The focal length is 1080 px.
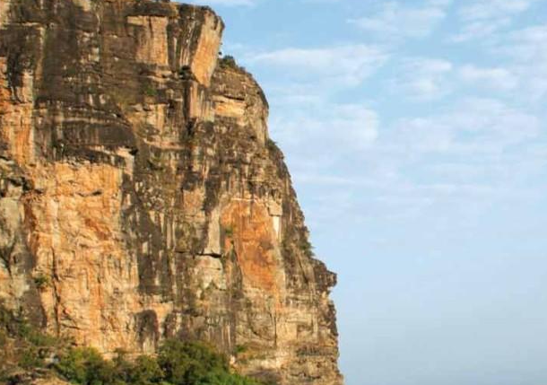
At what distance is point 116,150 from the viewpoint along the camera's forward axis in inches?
2040

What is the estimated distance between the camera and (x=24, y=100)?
50367 mm

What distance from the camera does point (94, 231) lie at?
168ft

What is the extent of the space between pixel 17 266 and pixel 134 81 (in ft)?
38.0

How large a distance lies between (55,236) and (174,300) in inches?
282

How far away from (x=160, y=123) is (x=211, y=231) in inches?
244

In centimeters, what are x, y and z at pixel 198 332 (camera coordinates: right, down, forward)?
(-370, 698, 5459)

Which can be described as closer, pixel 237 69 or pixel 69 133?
pixel 69 133

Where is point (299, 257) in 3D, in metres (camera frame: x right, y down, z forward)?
(1.59, 3.85, 64.67)

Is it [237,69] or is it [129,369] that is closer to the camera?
[129,369]

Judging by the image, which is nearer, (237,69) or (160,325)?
(160,325)

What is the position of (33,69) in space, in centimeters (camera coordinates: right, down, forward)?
(-1080, -557, 5060)

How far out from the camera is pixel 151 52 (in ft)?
183

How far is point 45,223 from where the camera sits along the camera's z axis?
4982 cm

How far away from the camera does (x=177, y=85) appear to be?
56.4 metres

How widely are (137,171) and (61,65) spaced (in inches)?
241

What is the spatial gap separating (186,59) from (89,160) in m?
8.85

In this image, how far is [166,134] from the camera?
5595 centimetres

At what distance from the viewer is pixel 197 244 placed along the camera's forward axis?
56.3 meters

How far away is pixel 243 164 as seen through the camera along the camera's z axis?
59640 millimetres

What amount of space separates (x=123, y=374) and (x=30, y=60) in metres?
14.8
